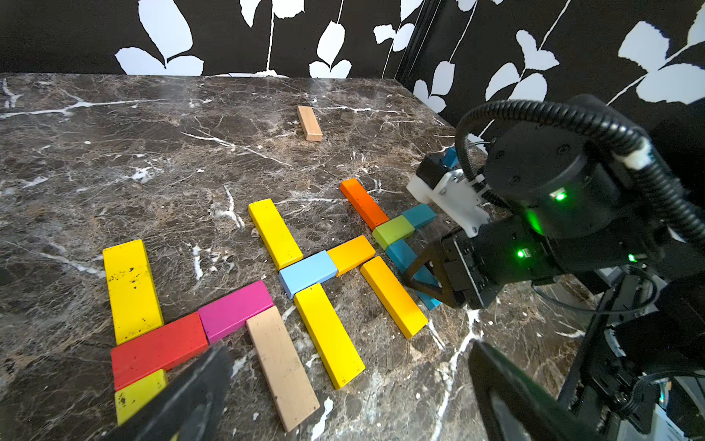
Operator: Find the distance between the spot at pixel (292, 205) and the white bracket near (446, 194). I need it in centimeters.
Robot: 20.1 cm
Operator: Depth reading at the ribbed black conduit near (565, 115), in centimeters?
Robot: 12.2 cm
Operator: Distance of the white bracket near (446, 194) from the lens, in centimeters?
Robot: 25.6 cm
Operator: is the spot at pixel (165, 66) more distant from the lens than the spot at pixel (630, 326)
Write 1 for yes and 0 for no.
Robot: 1
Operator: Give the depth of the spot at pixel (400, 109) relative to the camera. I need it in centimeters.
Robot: 66.7 cm
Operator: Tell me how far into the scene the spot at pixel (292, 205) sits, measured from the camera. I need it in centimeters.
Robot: 34.8 cm
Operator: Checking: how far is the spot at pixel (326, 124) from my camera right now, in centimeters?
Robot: 51.1 cm
